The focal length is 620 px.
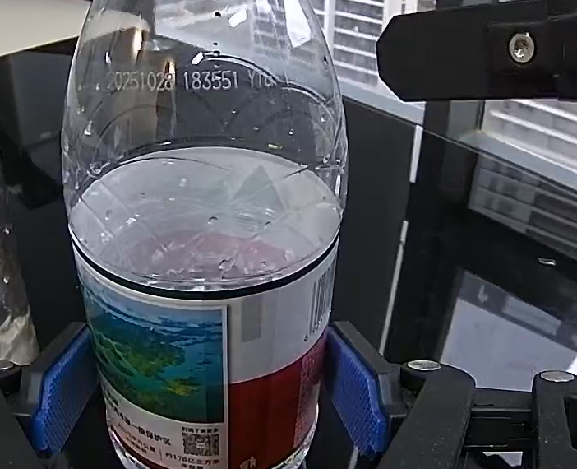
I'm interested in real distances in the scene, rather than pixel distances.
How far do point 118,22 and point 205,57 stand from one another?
0.016 metres

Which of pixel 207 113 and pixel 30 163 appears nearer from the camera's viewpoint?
pixel 207 113

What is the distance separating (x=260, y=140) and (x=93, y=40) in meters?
0.033

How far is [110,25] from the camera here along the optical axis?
0.093 meters

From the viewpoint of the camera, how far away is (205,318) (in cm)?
10.3

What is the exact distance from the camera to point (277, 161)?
9.8 centimetres

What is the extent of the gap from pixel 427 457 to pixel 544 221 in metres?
0.276

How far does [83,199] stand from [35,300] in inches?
6.72

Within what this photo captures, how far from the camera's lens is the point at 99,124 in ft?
0.315

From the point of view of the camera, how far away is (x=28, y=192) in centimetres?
33.1

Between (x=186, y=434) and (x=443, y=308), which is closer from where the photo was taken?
(x=186, y=434)

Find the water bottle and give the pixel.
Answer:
[203, 144]

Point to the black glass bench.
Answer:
(555, 300)

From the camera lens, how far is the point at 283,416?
0.125 metres

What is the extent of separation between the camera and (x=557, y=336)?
0.247 metres

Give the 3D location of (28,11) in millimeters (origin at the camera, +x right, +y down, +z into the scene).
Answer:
(-440, -379, 949)

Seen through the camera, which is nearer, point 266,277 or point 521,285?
point 266,277

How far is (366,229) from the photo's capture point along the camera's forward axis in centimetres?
30.9

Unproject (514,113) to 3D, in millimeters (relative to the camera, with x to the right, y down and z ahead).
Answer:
(565, -289, 1457)
